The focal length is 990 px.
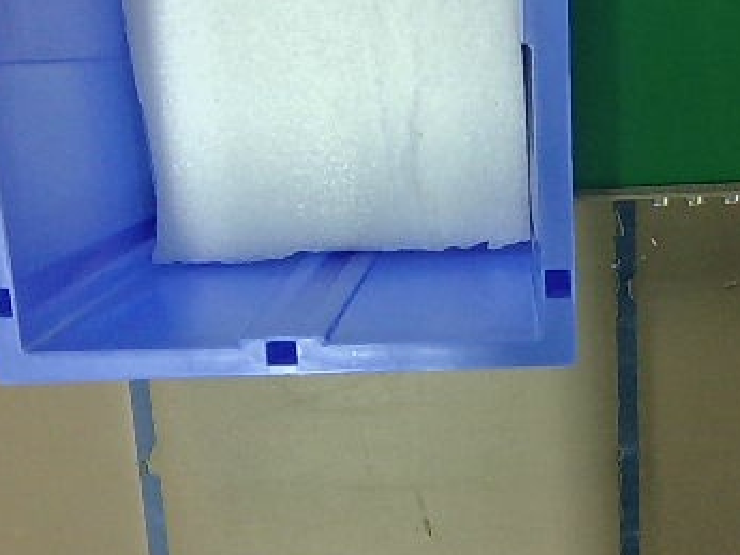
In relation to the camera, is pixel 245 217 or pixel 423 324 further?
pixel 245 217

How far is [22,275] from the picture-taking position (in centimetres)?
36.1

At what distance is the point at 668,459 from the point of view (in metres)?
0.482

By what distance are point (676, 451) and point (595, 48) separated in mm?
215

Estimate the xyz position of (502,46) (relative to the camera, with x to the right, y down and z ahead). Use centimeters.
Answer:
(5.6, -9.8, 41.4)

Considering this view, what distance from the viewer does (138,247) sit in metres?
0.447

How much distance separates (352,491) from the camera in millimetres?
508

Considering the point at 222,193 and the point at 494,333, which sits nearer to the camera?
the point at 494,333

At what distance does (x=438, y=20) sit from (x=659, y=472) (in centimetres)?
24.6

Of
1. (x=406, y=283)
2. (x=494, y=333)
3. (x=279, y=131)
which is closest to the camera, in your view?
(x=494, y=333)

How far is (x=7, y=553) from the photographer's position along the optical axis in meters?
0.541

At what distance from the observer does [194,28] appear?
42.9 cm

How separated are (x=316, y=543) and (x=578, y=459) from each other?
0.458 ft

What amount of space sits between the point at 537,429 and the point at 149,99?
23.7cm

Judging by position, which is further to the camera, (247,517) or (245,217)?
(247,517)

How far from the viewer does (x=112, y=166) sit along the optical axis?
0.428m

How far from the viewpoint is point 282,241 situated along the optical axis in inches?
17.60

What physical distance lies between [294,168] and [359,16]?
7.1 cm

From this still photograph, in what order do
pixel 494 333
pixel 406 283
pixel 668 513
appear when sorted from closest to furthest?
pixel 494 333
pixel 406 283
pixel 668 513

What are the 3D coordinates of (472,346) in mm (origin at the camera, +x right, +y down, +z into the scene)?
(35, 23, 337)

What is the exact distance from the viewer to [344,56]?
424mm

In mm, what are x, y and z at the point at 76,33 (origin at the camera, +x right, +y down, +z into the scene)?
(-112, -95, 399)

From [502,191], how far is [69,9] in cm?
18.7
